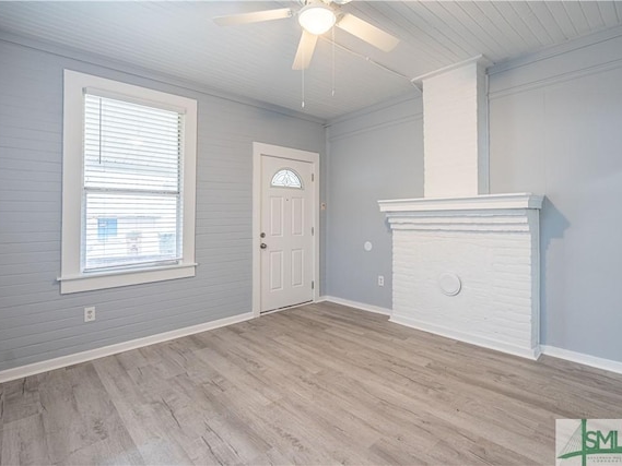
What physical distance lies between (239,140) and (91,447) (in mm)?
3134

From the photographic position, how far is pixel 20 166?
2636 millimetres

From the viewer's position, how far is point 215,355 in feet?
9.84

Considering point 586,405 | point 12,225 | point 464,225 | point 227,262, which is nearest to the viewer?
point 586,405

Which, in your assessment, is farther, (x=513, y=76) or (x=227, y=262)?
(x=227, y=262)

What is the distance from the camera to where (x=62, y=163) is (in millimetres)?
2809

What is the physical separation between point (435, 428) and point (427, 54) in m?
2.99

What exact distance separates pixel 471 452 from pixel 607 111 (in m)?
2.75

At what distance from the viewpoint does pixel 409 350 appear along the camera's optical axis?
9.93ft

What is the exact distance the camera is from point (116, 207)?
310 cm

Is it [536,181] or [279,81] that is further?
[279,81]

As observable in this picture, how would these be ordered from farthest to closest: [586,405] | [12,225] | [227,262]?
1. [227,262]
2. [12,225]
3. [586,405]

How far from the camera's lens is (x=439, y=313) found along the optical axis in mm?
3422

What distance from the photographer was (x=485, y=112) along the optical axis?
322cm

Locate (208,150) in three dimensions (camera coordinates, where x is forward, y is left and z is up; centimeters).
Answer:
(367, 114, 92)

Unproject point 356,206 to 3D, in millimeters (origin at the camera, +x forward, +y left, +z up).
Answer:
(4569, -644, 368)

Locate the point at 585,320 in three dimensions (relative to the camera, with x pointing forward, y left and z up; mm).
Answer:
(2694, -2291, -728)

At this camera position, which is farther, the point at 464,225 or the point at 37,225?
the point at 464,225

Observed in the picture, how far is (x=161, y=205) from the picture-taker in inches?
133

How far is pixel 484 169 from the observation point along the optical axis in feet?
10.5

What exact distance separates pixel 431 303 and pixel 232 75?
3156 mm

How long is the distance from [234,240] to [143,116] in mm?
1587

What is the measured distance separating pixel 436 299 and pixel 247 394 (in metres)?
2.14
